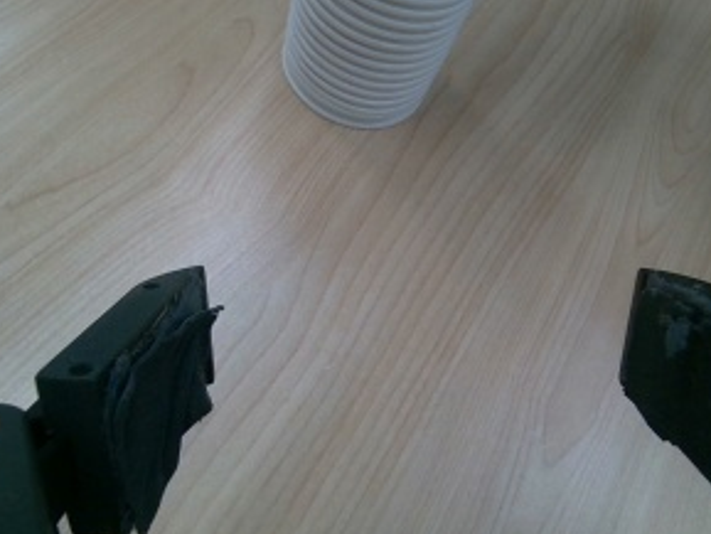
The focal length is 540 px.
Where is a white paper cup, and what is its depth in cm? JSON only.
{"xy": [370, 43], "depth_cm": 20.6}
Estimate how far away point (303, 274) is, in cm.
21.6
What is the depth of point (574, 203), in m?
0.267
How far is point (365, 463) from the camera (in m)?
0.194
